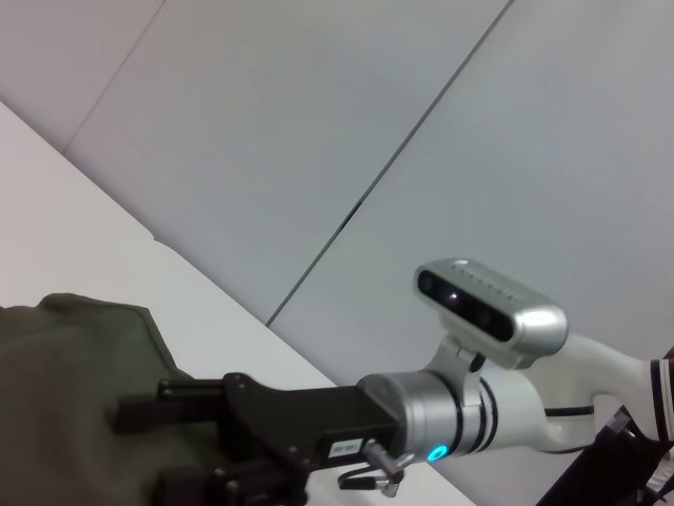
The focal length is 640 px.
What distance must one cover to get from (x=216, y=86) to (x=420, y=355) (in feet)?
1.453

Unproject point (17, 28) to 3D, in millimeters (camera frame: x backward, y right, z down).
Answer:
(-925, -446, -327)

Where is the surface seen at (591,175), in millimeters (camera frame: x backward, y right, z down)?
(-759, 307, -96)

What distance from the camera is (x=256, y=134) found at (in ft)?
2.781

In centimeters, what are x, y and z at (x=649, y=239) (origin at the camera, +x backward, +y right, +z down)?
(-74.6, 36.7, -2.0)

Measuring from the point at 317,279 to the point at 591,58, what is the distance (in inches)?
16.58

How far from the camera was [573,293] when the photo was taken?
764 millimetres

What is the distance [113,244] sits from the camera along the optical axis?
73.4 cm

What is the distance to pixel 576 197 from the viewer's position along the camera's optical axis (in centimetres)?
76.3

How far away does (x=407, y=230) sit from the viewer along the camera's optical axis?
2.646 ft

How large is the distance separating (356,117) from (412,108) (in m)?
0.071

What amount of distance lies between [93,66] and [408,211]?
48.3 centimetres

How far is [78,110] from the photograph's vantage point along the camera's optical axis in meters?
0.907

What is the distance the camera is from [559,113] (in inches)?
30.17

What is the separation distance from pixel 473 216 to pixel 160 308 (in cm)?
38.6

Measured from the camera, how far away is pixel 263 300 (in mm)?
847

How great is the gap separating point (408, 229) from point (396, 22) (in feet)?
0.847

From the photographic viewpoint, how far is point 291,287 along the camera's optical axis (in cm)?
83.9
